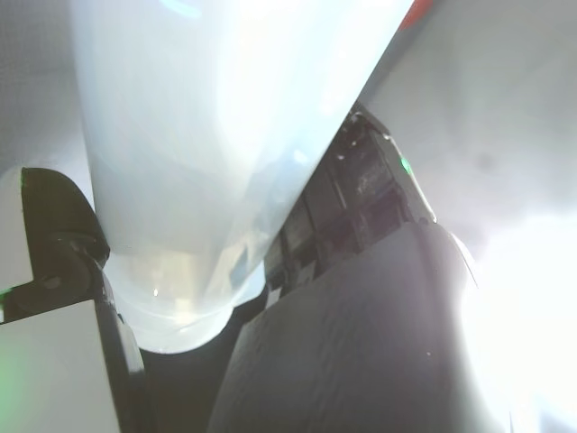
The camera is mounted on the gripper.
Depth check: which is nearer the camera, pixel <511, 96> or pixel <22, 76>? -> pixel <22, 76>
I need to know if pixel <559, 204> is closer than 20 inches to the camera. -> yep
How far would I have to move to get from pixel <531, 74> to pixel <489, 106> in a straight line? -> 1.5 inches
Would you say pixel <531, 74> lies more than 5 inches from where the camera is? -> yep
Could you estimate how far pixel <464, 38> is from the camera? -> 10.7 inches
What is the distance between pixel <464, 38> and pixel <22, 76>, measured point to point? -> 12.9 inches
